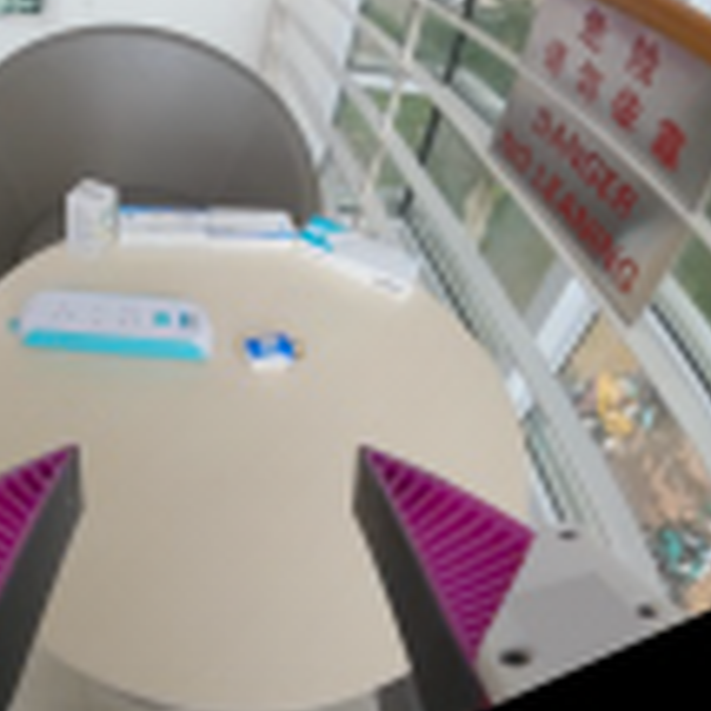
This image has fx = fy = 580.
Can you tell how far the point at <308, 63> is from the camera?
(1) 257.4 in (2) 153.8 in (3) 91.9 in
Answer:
3
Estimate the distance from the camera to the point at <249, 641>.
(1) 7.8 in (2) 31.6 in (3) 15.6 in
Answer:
3
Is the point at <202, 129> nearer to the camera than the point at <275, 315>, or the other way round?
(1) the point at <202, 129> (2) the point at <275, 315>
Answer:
2
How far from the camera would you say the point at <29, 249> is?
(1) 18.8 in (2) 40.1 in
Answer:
2
